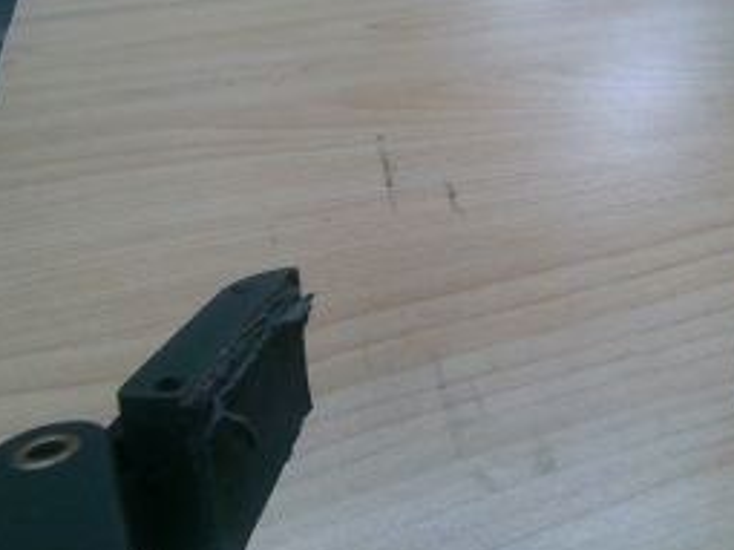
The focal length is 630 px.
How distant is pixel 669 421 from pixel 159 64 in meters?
0.251

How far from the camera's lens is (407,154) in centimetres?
23.8

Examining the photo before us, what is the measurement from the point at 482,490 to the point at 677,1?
268 millimetres

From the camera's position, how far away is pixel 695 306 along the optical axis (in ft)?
0.601

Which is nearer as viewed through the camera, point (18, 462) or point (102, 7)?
point (18, 462)

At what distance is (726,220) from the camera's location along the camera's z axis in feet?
0.668

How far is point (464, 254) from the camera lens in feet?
0.673

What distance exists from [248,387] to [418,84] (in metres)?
0.211

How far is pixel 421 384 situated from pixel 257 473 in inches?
3.93

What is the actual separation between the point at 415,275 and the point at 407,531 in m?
0.080

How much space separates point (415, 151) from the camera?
239 millimetres

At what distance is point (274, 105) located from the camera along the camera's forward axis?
0.263 metres

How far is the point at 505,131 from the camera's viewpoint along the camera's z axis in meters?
0.242

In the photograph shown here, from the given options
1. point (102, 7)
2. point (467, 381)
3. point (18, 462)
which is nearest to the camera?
point (18, 462)

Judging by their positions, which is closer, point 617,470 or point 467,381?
point 617,470

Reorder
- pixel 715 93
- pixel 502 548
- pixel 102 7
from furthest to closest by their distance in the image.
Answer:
pixel 102 7, pixel 715 93, pixel 502 548

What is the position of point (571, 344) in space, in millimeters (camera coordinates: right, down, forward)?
(61, 21, 180)

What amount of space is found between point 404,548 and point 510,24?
0.239 meters

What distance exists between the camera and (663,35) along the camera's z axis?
27.5 cm

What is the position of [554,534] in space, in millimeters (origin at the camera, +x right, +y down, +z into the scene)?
(46, 64, 148)

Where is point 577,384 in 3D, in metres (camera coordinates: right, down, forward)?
(0.060, 0.031, 0.172)

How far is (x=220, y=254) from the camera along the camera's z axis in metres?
0.215

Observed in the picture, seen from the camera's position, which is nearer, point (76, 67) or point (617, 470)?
point (617, 470)
